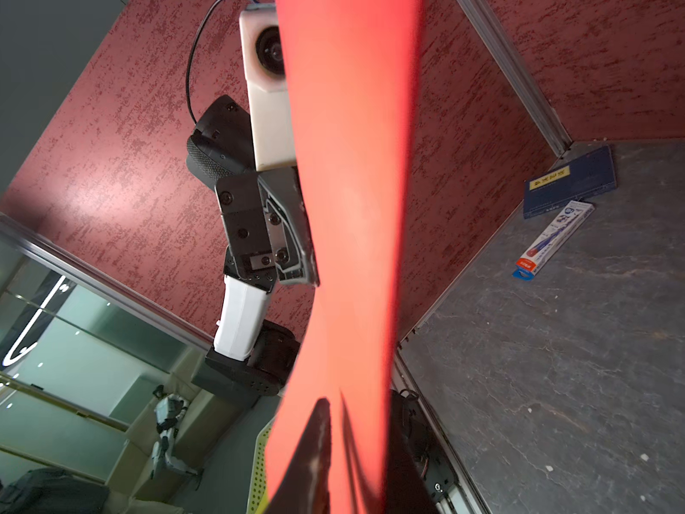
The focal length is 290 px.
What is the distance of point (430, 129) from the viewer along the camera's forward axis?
731 millimetres

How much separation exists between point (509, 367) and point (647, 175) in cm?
44.8

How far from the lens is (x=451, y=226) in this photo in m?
0.826

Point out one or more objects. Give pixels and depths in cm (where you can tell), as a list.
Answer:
- yellow label (552,178): 72.0 cm
- paper (352,177)

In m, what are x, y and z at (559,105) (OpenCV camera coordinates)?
(0.558, -0.363, 0.719)

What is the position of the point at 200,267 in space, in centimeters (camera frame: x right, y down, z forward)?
(-35.2, 2.3, 72.1)

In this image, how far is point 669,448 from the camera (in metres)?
0.353

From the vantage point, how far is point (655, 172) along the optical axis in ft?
1.785

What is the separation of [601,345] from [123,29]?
101.0cm

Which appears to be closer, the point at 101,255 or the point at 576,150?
the point at 101,255

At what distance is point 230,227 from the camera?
0.583ft

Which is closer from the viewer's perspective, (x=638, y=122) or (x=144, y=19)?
(x=144, y=19)

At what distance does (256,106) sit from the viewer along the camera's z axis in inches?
6.27

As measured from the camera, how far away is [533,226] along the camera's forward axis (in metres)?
0.701

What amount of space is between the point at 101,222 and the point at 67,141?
161 mm

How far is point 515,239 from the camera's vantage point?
0.723 metres

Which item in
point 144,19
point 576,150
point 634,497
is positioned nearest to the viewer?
point 634,497

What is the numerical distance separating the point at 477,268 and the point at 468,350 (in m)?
0.220
